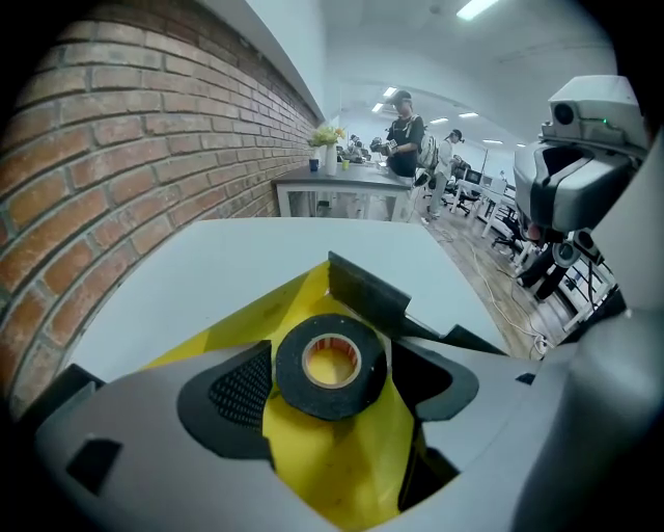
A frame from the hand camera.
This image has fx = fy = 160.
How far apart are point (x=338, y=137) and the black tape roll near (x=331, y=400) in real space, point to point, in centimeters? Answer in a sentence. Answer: The distance of point (x=338, y=137) from the black tape roll near (x=331, y=400) is about 106.9 cm.
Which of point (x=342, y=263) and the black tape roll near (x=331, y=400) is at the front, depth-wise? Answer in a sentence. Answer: Of point (x=342, y=263) and the black tape roll near (x=331, y=400), the shallower in depth is the black tape roll near (x=331, y=400).
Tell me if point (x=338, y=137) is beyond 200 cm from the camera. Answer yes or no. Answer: no
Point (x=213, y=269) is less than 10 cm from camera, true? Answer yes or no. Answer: no
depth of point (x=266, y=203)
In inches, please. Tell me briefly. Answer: The distance from the camera to point (x=266, y=203) is 30.6 in.
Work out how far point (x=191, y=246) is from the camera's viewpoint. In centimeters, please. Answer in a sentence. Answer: The estimated depth of point (x=191, y=246) from the camera is 24.9 cm.
